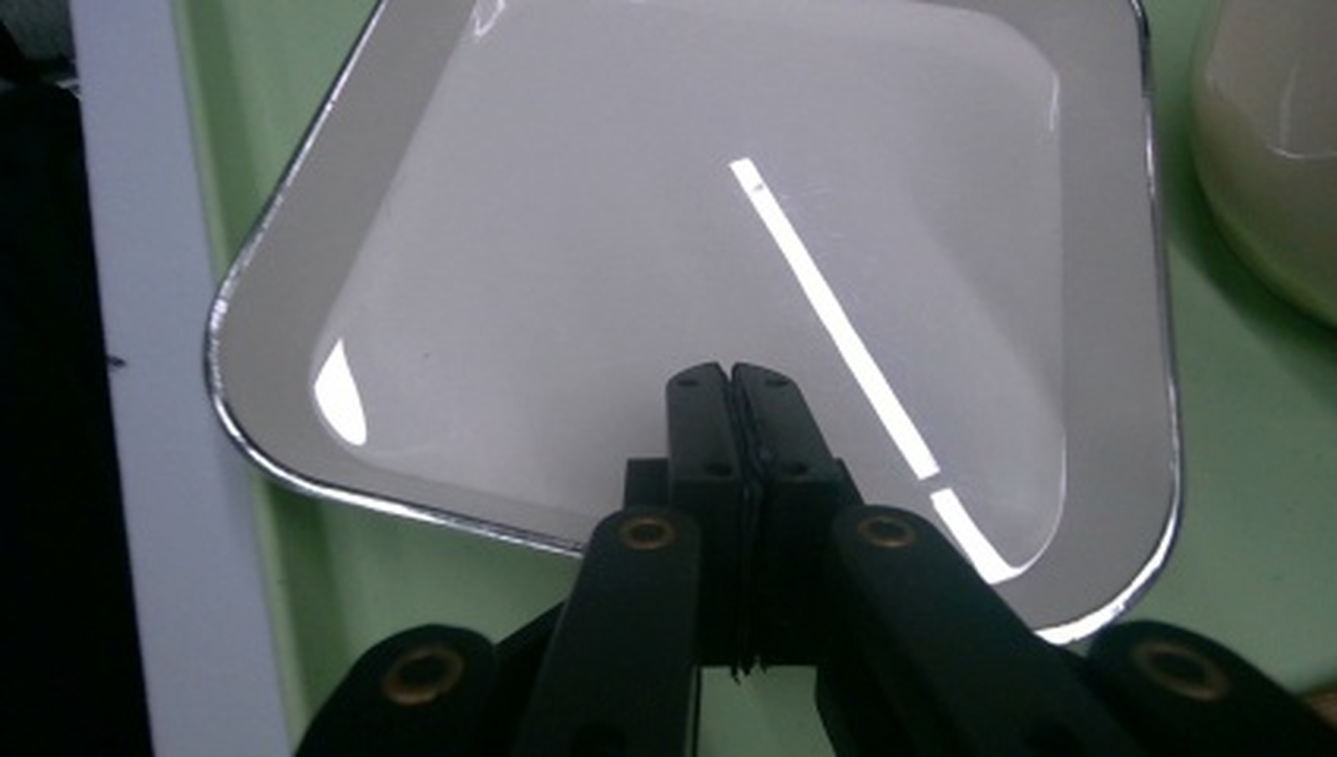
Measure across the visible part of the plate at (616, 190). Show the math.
Real size ≈ 17.7 cm
Edge pixels: (212, 320), (1165, 320)
Size in the image = 1165 − 212 = 953 px
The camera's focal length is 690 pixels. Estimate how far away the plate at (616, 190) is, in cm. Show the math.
Distance from the camera = focal length × real size ÷ size in the image = 690 × 17.7 ÷ 953 = 12.8 cm
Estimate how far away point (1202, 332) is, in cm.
13.0
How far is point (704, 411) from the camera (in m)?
0.090
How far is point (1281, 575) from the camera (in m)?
0.113
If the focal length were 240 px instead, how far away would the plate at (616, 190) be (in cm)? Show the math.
Distance from the camera = focal length × real size ÷ size in the image = 240 × 17.7 ÷ 953 = 4.5 cm
